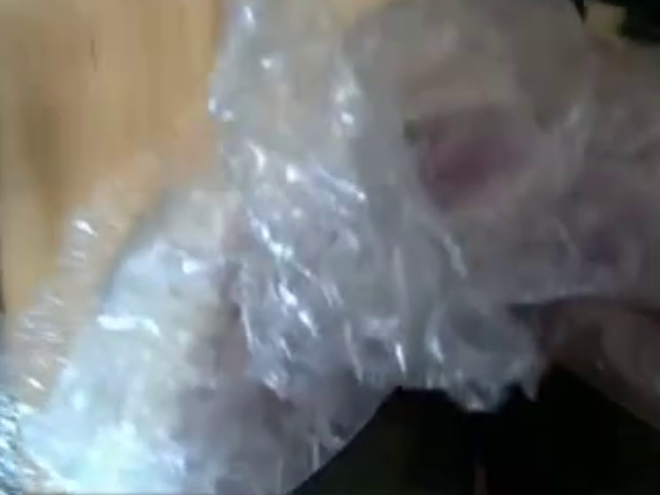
Q: Could you tell me how far apart the surface at (448, 411) and the surface at (405, 463) really are in centimeters?
A: 1.3 cm.
Q: For my depth test, please say which of the surface at (19, 5) and the surface at (549, 390) is the farther object.
Options: the surface at (19, 5) | the surface at (549, 390)
A: the surface at (19, 5)
Q: Find the depth of the surface at (448, 411).
Options: 4.9 cm | 7.4 cm
A: 7.4 cm
